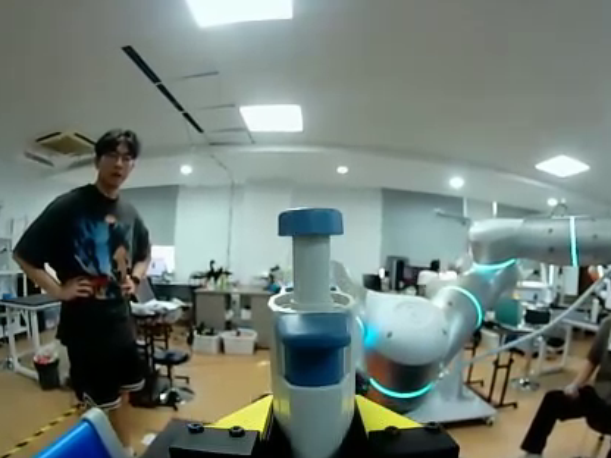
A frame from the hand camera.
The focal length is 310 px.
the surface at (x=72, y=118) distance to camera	247.0 cm
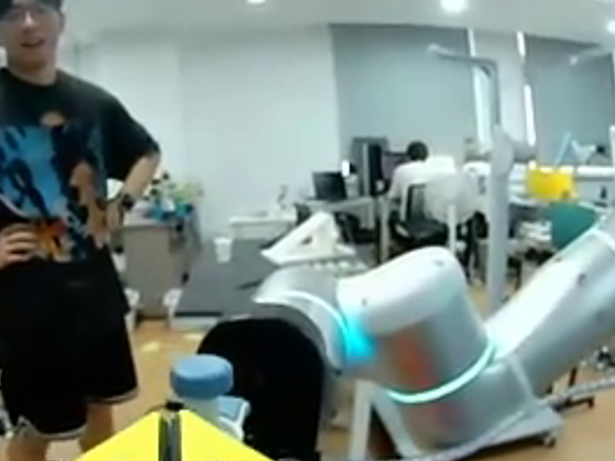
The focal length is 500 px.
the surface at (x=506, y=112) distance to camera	544.0 cm
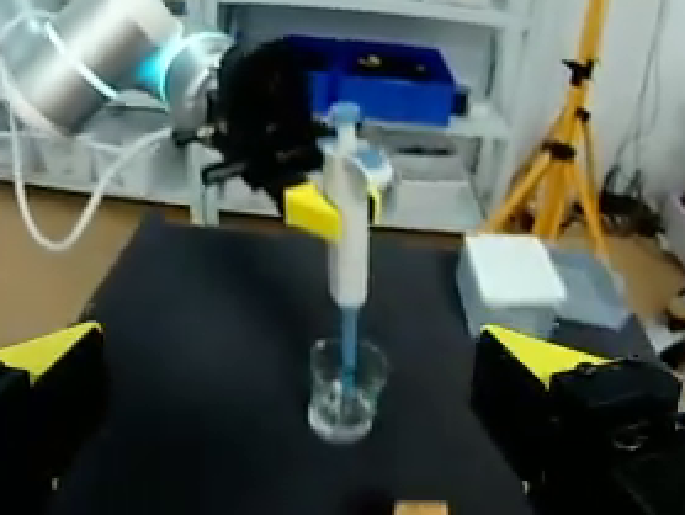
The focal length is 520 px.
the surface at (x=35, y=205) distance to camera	201.8 cm
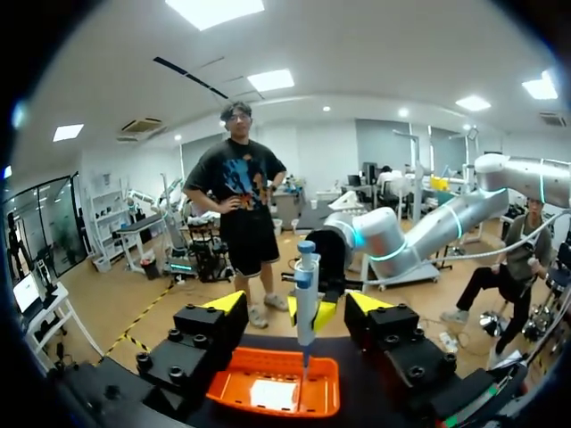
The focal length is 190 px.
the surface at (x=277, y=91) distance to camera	266.5 cm
